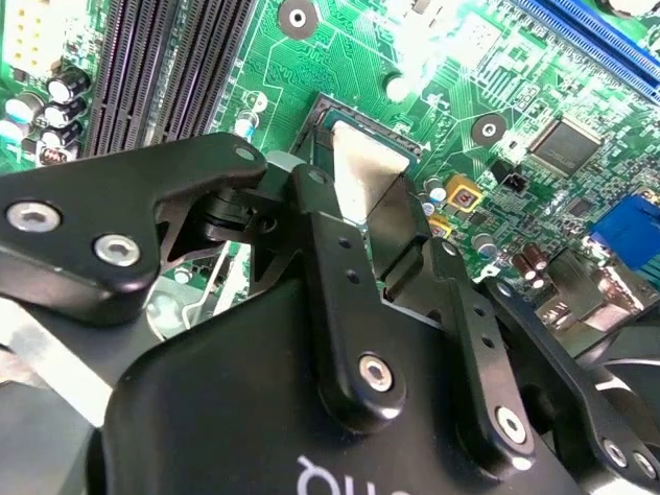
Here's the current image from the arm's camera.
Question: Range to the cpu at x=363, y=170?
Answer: I'd estimate 150 millimeters.

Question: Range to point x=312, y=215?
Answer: I'd estimate 96 millimeters.

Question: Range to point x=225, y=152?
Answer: I'd estimate 107 millimeters.

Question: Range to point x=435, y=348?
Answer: I'd estimate 91 millimeters.

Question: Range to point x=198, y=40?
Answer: I'd estimate 123 millimeters.

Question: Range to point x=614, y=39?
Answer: I'd estimate 118 millimeters.

